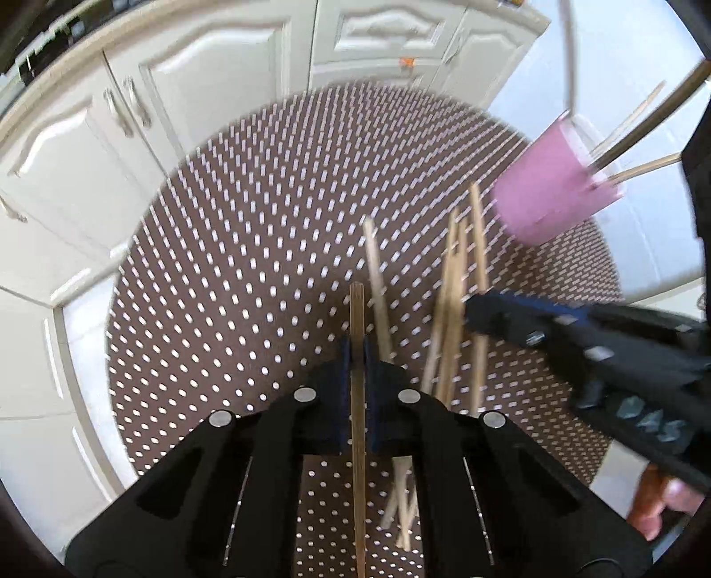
Please report the distance between the lens and point [312, 143].
A. 13.1 cm
B. 8.0 cm
C. 21.2 cm
D. 4.9 cm
C. 21.2 cm
Please report the distance between the lens and point [456, 145].
A. 47.2 cm
B. 91.9 cm
C. 24.3 cm
C. 24.3 cm
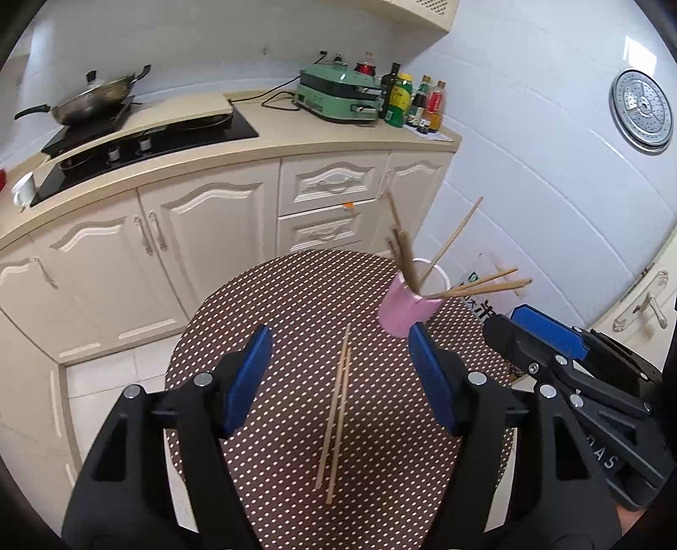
Please report the distance between the lens and point [464, 446].
A. 6.9 cm
B. 9.8 cm
C. 4.8 cm
C. 4.8 cm
Please report the distance between the lens and point [368, 308].
A. 92.8 cm
B. 43.8 cm
B. 43.8 cm
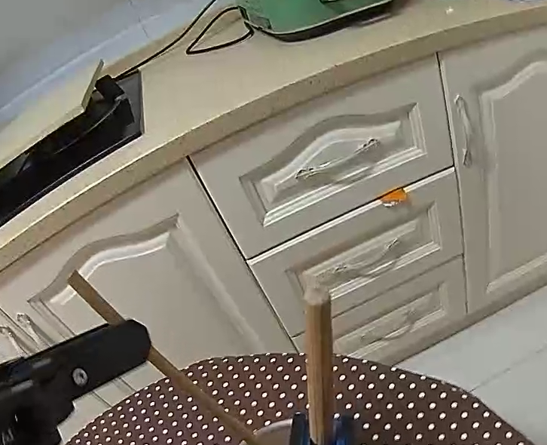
Please report the distance between the lens and point [295, 388].
A. 64.2 cm
B. 35.9 cm
C. 114.9 cm
B. 35.9 cm
Please report the distance between the lens and point [374, 126].
A. 69.6 cm
B. 44.5 cm
C. 28.4 cm
A. 69.6 cm
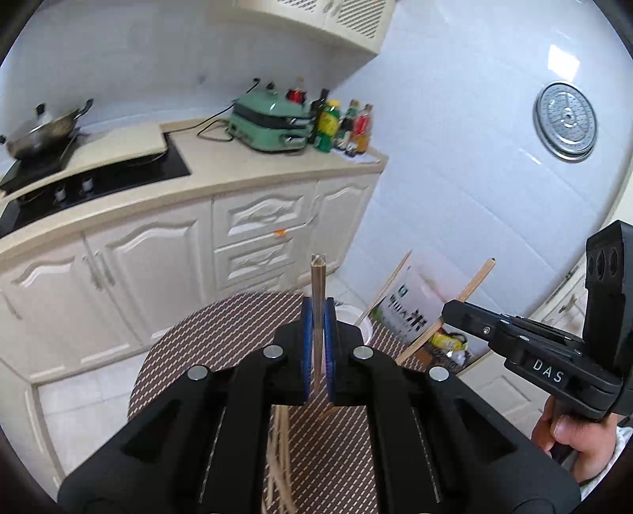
Please report the distance between the lens and point [254, 178].
A. 34.1 cm
B. 285.4 cm
C. 140.6 cm
D. 69.2 cm
D. 69.2 cm
Please report the distance between the lens and point [234, 401].
A. 2.6 cm
B. 5.4 cm
B. 5.4 cm
